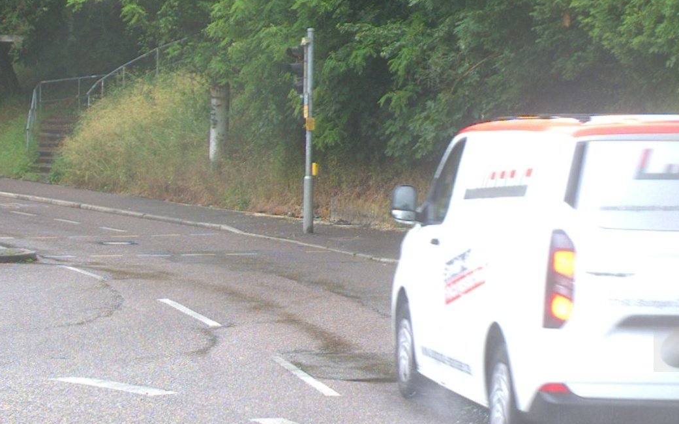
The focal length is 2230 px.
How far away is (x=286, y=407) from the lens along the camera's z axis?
15037 millimetres

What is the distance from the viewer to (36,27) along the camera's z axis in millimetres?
54209

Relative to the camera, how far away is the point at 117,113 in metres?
49.8

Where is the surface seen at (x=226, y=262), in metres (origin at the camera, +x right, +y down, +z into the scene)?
(-1.57, 0.70, 31.13)

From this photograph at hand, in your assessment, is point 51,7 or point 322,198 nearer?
point 322,198

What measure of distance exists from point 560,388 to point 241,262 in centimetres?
2039

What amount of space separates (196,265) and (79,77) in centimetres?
2894

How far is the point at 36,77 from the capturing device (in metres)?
58.9

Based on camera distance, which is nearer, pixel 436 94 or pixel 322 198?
pixel 436 94

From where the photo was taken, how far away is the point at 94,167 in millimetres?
48405

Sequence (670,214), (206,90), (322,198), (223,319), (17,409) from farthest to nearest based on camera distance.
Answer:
(206,90) > (322,198) > (223,319) > (17,409) > (670,214)

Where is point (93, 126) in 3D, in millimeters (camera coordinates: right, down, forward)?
(-5921, -2060, 53863)

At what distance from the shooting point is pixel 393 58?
37.3 meters

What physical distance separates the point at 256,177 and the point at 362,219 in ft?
15.6

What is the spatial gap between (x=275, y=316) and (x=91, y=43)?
35185 mm

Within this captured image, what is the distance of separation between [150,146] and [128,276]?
758 inches

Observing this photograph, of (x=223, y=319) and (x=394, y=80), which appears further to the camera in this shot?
(x=394, y=80)

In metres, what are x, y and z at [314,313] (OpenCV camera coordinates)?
(-0.26, 1.05, 23.08)

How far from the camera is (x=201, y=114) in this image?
47.3 m

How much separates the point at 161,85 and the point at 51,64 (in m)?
6.31

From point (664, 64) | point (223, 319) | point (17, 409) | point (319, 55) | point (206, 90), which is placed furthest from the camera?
point (206, 90)

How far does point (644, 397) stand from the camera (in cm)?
1096

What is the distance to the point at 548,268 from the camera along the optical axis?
38.5 feet
